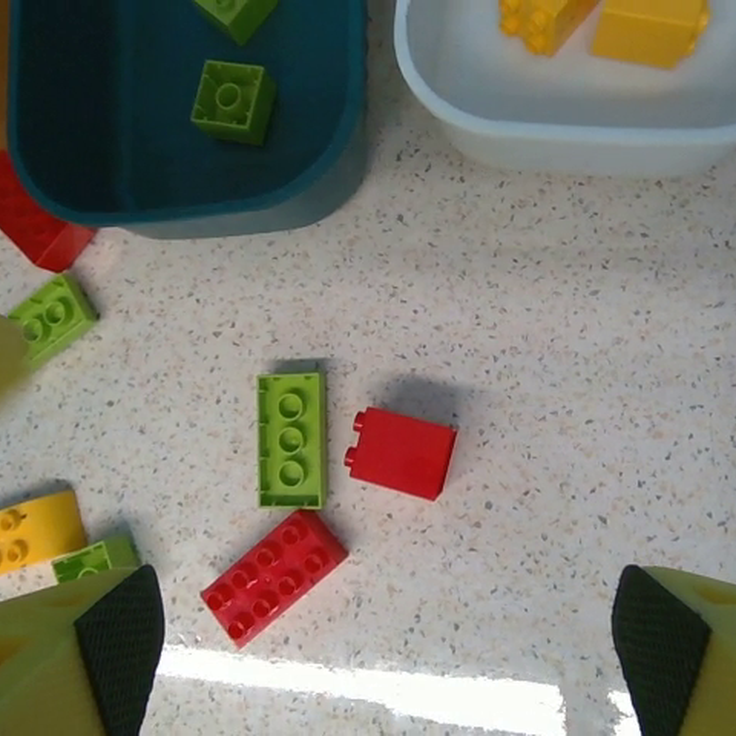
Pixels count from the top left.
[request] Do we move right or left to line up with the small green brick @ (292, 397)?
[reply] left
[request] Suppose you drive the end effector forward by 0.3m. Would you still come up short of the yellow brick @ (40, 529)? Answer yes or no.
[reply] No
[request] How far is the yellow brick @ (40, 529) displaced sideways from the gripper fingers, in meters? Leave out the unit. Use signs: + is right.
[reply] -0.174
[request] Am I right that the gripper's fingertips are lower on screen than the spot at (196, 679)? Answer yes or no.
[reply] No
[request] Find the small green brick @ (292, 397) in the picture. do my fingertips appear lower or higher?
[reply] Lower
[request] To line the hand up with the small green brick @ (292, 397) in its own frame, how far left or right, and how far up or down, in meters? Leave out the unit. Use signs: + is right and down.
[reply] (-0.044, 0.066)
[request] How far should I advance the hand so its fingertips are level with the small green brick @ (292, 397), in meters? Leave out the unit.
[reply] 0.187
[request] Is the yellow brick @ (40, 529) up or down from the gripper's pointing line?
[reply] down
